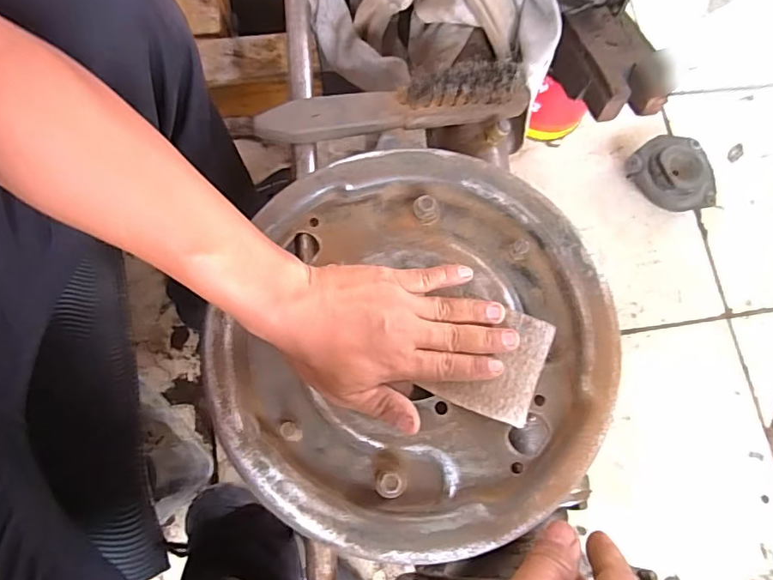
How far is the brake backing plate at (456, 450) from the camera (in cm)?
37.1
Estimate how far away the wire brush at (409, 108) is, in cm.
42.3
